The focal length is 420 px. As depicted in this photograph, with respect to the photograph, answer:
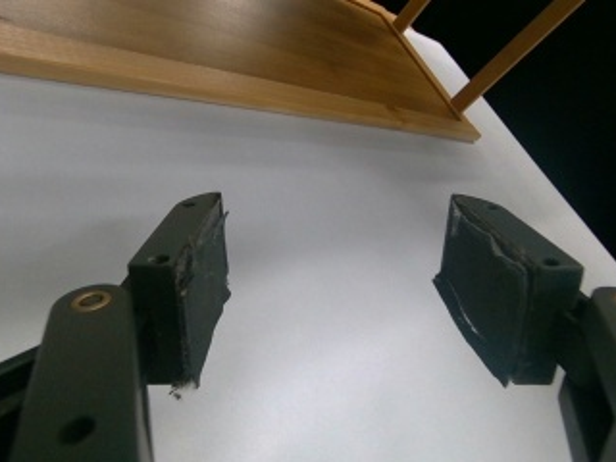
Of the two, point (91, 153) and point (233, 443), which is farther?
point (91, 153)

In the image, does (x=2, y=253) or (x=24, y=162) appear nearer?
(x=2, y=253)

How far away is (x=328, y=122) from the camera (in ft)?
1.012

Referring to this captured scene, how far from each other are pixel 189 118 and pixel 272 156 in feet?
0.167

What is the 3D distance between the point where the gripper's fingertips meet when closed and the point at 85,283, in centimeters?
9.4

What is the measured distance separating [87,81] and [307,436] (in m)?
0.184

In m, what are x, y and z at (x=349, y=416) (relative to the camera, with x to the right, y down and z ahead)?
(0.018, 0.079, 0.177)

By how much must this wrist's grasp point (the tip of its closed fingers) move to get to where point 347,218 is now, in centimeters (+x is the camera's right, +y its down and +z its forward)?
(1.9, -0.3, 14.7)

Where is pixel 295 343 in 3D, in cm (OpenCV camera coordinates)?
(-0.5, 4.9, 18.2)

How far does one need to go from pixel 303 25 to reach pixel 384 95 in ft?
0.313

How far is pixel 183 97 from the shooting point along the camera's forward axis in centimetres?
22.9

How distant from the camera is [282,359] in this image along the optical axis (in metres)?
0.174

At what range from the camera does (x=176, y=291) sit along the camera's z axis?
75mm

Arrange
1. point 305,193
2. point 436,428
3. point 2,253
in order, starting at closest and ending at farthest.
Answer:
point 2,253 < point 436,428 < point 305,193

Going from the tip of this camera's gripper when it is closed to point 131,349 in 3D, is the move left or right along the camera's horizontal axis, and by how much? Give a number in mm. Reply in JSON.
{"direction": "left", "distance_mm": 31}

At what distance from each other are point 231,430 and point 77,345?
10.0cm

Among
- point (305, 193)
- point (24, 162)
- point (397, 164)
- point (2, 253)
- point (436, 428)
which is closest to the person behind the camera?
point (2, 253)

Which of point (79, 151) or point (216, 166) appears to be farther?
point (216, 166)

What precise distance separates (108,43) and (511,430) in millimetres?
301

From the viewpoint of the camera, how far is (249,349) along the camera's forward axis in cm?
16.8

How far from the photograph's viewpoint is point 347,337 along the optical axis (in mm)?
201

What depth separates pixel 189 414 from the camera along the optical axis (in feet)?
0.464

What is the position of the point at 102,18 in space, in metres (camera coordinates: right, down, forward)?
(-0.109, -0.114, 0.222)

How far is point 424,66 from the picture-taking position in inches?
20.03

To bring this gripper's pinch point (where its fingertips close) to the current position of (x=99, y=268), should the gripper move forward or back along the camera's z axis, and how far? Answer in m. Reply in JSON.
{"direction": "forward", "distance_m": 0.044}

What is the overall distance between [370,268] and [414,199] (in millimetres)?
100

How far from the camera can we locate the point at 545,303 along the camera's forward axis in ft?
0.264
